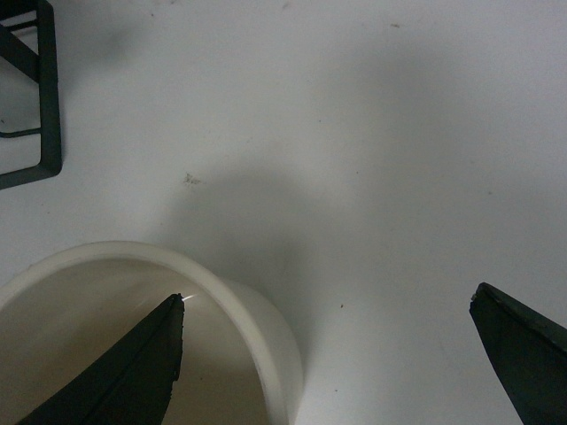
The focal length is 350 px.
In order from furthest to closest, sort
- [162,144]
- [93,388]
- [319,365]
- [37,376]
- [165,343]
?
[162,144] → [319,365] → [37,376] → [165,343] → [93,388]

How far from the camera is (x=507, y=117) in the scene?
180mm

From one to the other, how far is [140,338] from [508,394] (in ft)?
0.30

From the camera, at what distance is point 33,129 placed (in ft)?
0.66

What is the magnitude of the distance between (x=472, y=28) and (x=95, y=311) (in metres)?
0.23

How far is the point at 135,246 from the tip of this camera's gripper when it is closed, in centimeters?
5.1

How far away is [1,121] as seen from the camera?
0.670 ft

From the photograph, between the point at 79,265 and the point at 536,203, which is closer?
the point at 79,265

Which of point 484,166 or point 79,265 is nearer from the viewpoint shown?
point 79,265

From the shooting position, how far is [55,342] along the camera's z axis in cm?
11.8

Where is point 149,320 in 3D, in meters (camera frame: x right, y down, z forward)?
(-0.033, 0.025, 0.086)

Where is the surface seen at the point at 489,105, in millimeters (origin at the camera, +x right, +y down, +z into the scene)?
(107, -58, 182)

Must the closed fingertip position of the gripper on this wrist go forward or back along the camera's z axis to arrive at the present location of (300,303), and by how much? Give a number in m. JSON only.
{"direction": "forward", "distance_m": 0.068}

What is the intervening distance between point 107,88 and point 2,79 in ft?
0.20

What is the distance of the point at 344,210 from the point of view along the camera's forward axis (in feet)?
0.58

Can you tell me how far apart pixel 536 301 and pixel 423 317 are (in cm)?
5.0

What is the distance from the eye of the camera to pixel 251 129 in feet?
0.64

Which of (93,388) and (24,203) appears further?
(24,203)

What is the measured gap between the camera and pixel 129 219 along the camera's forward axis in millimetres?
191

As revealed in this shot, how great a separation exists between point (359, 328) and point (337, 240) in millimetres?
43

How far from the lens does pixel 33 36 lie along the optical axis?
22.6 centimetres

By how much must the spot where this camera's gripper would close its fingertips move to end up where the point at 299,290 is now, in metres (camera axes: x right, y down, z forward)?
(-0.001, 0.013, 0.069)

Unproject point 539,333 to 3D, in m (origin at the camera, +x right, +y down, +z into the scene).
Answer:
(0.055, 0.025, 0.076)

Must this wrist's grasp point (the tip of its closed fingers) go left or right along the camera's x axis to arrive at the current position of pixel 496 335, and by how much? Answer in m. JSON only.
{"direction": "right", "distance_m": 0.046}

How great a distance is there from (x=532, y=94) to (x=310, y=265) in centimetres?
14.5

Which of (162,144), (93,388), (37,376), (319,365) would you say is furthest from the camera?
(162,144)

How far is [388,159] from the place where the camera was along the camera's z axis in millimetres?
181
